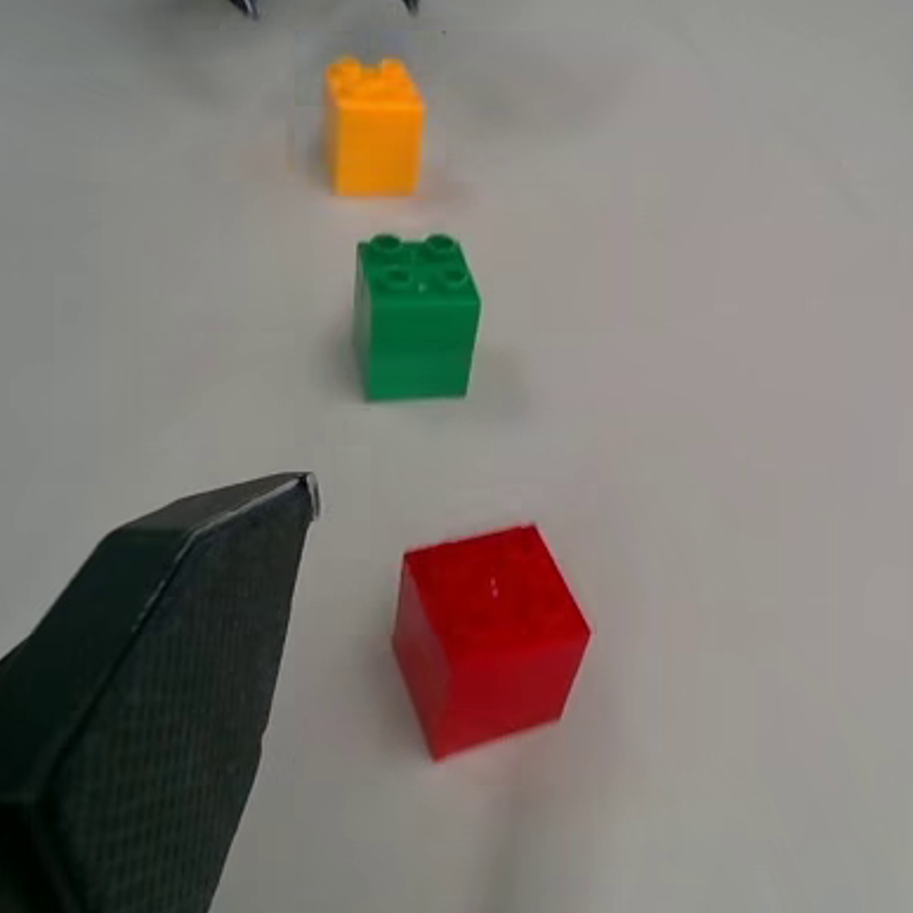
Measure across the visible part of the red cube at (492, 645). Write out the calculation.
Physical span ≈ 4.4 cm
Endpoints: (458, 541), (522, 732)
Span in pixels = √((522 − 458)² + (732 − 541)²) = 201 px
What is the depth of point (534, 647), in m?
0.179
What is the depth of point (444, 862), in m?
0.179
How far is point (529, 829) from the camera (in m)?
0.188
